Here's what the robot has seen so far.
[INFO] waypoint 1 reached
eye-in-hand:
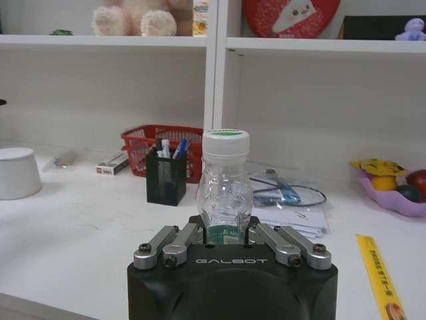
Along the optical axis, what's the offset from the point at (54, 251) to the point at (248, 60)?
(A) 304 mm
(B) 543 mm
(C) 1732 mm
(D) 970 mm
(A)
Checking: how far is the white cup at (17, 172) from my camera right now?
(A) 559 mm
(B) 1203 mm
(A)
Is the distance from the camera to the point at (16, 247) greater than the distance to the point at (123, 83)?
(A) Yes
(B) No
(B)
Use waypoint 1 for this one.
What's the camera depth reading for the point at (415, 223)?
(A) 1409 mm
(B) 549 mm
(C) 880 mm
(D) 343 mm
(B)
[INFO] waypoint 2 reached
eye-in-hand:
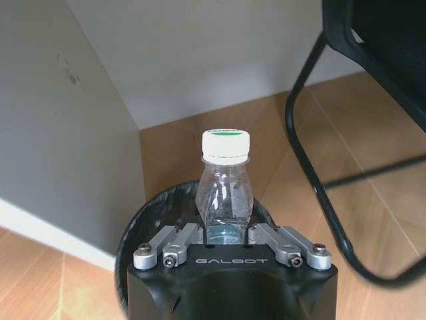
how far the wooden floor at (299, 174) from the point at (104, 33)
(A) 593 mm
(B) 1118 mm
(A)
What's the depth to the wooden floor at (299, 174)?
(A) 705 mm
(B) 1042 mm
(A)
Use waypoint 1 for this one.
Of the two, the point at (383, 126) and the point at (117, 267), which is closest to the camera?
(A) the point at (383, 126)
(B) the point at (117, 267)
(B)
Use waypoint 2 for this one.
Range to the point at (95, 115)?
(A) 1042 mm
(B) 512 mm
(B)
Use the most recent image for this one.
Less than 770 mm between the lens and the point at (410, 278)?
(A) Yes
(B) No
(A)
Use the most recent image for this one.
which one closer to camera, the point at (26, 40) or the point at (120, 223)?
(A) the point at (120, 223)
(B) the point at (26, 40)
(B)
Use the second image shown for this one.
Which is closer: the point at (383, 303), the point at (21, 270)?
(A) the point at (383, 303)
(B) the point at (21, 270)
(A)
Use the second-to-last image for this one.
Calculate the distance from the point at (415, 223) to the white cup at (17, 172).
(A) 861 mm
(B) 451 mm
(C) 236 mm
(A)
